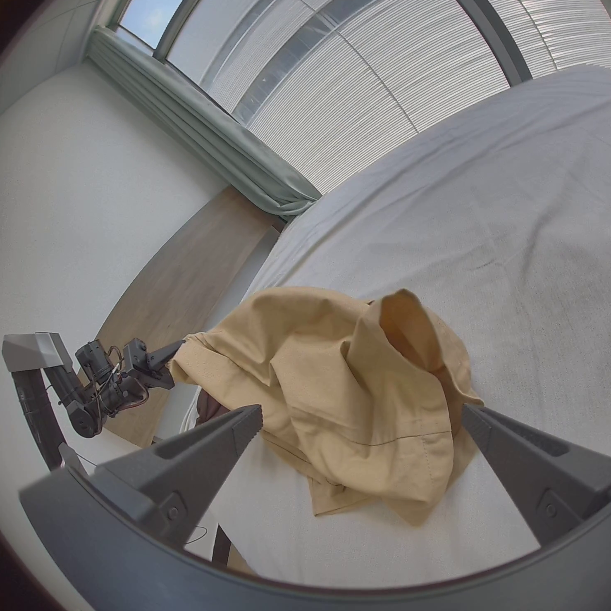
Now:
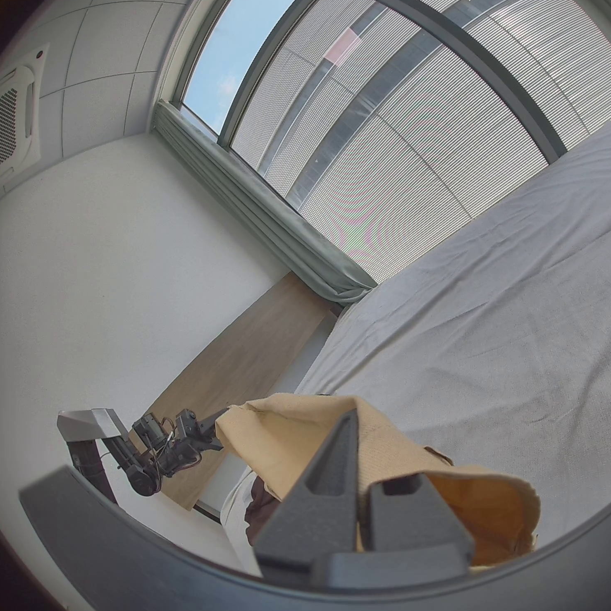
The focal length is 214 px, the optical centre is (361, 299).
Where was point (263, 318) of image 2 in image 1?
[200, 235]
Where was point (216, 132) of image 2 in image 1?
[152, 45]
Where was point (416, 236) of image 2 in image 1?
[365, 145]
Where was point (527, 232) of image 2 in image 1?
[477, 131]
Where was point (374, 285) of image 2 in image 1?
[318, 197]
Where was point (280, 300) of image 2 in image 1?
[217, 215]
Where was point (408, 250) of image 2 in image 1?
[356, 160]
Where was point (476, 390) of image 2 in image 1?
[416, 251]
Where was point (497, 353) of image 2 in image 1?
[438, 219]
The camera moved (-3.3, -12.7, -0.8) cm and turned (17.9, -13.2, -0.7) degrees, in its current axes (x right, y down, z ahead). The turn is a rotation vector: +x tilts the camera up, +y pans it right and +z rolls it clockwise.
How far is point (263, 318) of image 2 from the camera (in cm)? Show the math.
Match in image 1: (200, 235)
Lens distortion: too large to triangulate
Depth by eye ≈ 118.8 cm
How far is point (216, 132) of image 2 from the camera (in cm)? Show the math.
Match in image 1: (152, 45)
Lens distortion: too large to triangulate
Depth by eye ≈ 125.9 cm
